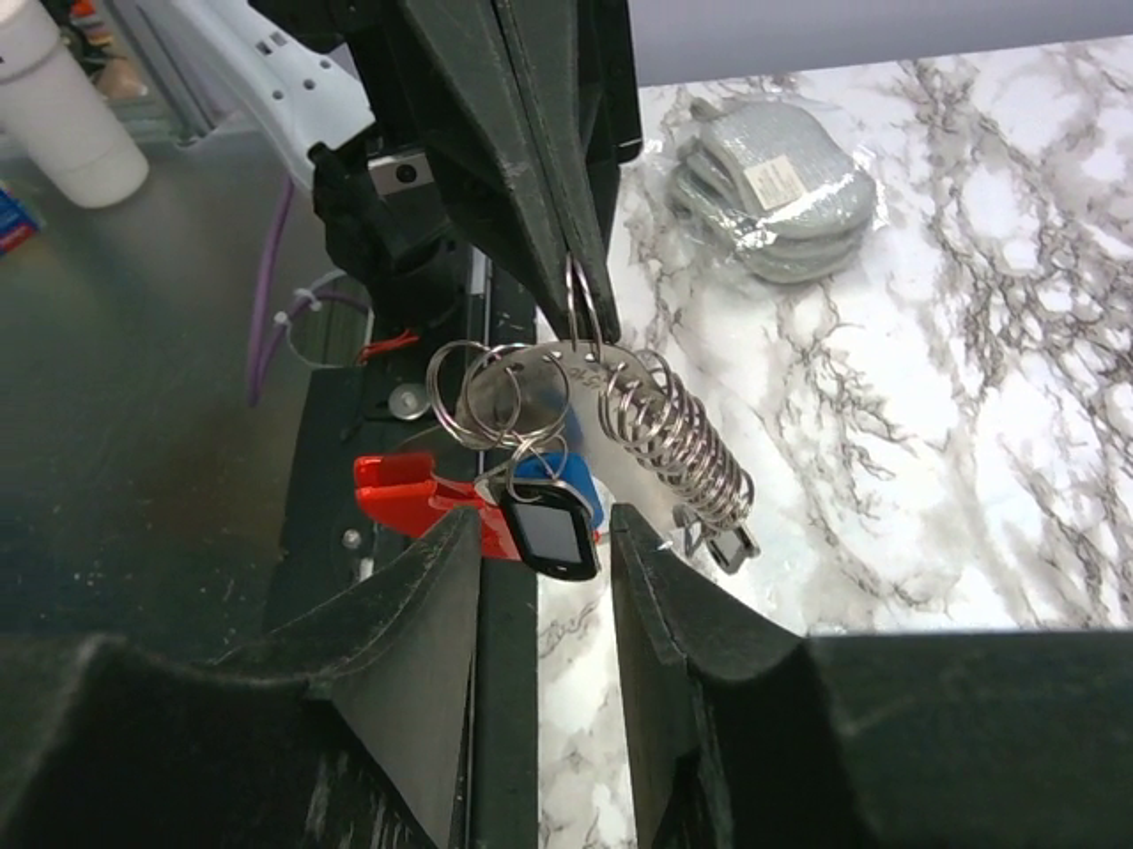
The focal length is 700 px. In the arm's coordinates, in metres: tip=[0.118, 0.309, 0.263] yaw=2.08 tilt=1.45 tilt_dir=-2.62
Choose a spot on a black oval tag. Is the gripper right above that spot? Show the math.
Black oval tag: pixel (551, 536)
Where the gripper would land: (542, 520)
Offset right in the image ~ 0.002 m
Offset up in the image ~ -0.005 m
Image right, in the arm's axes = (cos(yaw), sin(yaw)) = (cos(2.08), sin(2.08)) = (-0.487, 0.873)
Image up, in the arm's axes = (-sin(yaw), cos(yaw)) = (-0.873, -0.487)
Move = offset right * image right + offset up * image up = 0.002 * (-0.487, 0.873) + (-0.005) * (-0.873, -0.487) = (0.003, 0.004) m
Target = tip + move = (0.118, 0.309) + (0.003, 0.004) = (0.121, 0.313) m
Length of the move = sqrt(0.003**2 + 0.004**2) = 0.005 m
Lined up (within 0.02 m)? 0.005 < 0.02, so yes
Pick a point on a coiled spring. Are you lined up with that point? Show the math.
Coiled spring: pixel (673, 444)
Where the gripper would land: (542, 520)
Offset right in the image ~ 0.029 m
Offset up in the image ~ 0.017 m
Image right, in the arm's axes = (cos(yaw), sin(yaw)) = (cos(2.08), sin(2.08)) = (-0.487, 0.873)
Image up, in the arm's axes = (-sin(yaw), cos(yaw)) = (-0.873, -0.487)
Move = offset right * image right + offset up * image up = 0.029 * (-0.487, 0.873) + 0.017 * (-0.873, -0.487) = (-0.029, 0.017) m
Target = tip + move = (0.118, 0.309) + (-0.029, 0.017) = (0.089, 0.326) m
Length of the move = sqrt((-0.029)**2 + 0.017**2) = 0.034 m
Lined up (within 0.02 m)? 0.034 >= 0.02, so no
